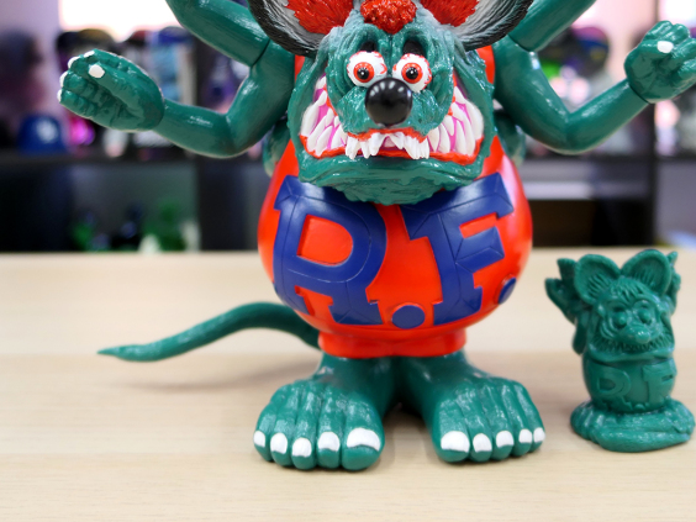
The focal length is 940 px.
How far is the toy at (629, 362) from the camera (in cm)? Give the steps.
Opposite edges: (605, 256), (624, 451)
Actual size ≈ 8.7 cm
Size in the image = √((624 − 605)² + (451 − 256)²) = 196 px
Distance from the camera = focal length × actual size / size in the image = 940 × 8.7 / 196 = 41.7 cm
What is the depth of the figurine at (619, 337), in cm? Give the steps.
Opposite edges: (605, 256), (624, 451)
Actual size ≈ 8.7 cm
Size in the image = √((624 − 605)² + (451 − 256)²) = 196 px
Distance from the camera = focal length × actual size / size in the image = 940 × 8.7 / 196 = 41.7 cm
